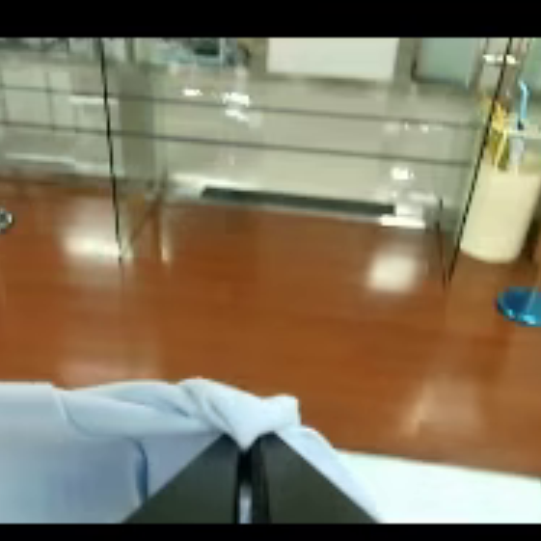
Operator: Would you say pixel x=134, y=212 lies more than 3 ft from where the camera is? (Y/N)
Robot: Y
Operator: How far does pixel x=53, y=215 lie from the point of view of this shot in feet?
Robot: 4.6 ft
Operator: Depth reading at pixel x=426, y=108 in feet?
Robot: 4.7 ft
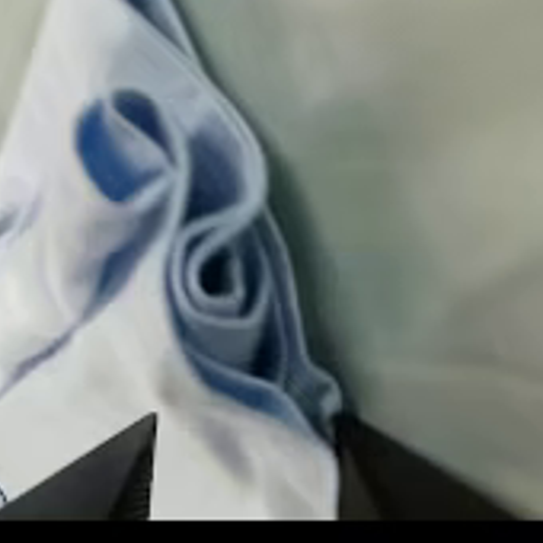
Operator: Would you say pixel x=333, y=359 lies more than 0.3 ft from where the camera is? (Y/N)
Robot: Y
Operator: How far does pixel x=391, y=218 lie from the point of view of this shot in feet?
Robot: 0.5 ft
Operator: Depth reading at pixel x=362, y=170 in feet?
Robot: 0.5 ft
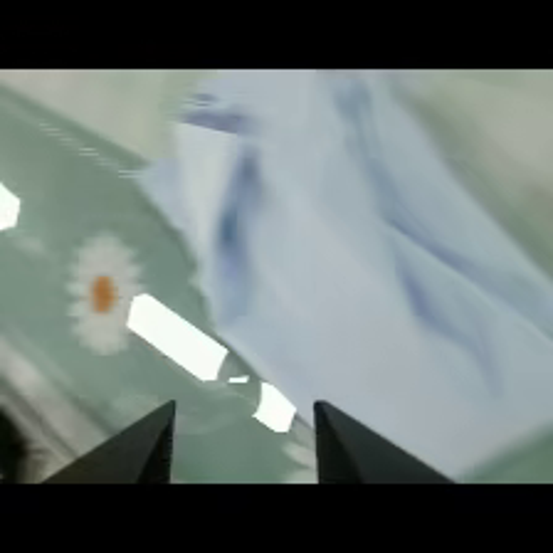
Operator: Would you say pixel x=472, y=228 lies more than 1.8 ft from where the camera is? (Y/N)
Robot: N
Operator: How far does pixel x=411, y=295 lie from the point of view of this shot in feet?
Robot: 1.1 ft
Operator: Depth reading at pixel x=415, y=366 in feet?
Robot: 1.2 ft
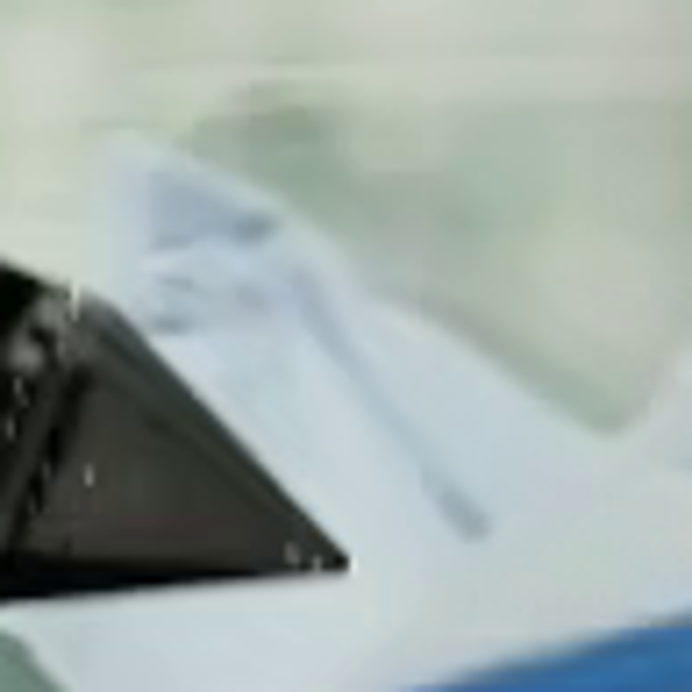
Operator: Would you say pixel x=203, y=32 lies more than 4.3 ft from where the camera is? (Y/N)
Robot: N
Operator: How far does pixel x=595, y=388 lie from the point of view of this shot in feet?
Robot: 1.5 ft
Operator: Depth reading at pixel x=495, y=360 in feet?
Robot: 1.6 ft
